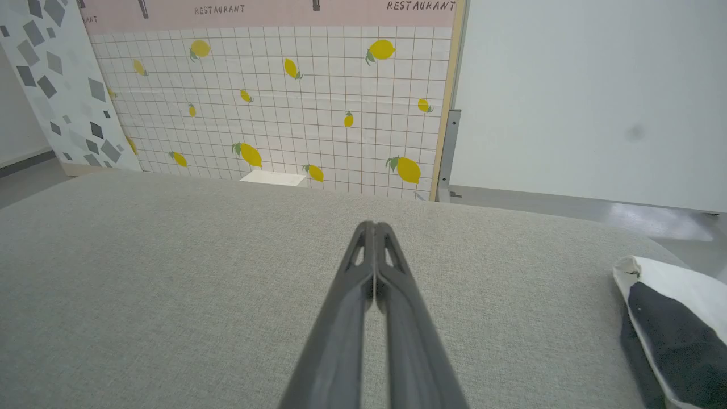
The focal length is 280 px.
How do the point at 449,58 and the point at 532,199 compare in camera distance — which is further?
the point at 532,199

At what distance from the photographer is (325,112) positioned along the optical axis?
2.961 ft

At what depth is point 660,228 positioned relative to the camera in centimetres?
99.3

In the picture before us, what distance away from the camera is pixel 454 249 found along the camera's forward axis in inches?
12.99

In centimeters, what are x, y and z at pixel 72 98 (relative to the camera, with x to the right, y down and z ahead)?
(-120.2, -43.8, 110.0)

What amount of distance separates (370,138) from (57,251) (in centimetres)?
75.8

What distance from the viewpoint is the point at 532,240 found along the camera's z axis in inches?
13.86

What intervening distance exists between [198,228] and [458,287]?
324 millimetres

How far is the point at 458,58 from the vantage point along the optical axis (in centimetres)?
75.7

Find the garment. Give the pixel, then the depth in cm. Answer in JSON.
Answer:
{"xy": [670, 329], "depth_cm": 20.0}

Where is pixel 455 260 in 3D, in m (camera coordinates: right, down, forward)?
(0.102, 0.063, 0.311)

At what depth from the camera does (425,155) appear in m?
0.893

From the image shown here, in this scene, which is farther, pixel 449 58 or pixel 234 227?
pixel 449 58

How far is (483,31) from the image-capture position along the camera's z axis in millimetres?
833

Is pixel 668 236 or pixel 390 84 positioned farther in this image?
pixel 668 236

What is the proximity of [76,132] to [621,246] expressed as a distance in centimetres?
185.2

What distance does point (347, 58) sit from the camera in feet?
2.650

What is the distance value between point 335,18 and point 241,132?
0.508m
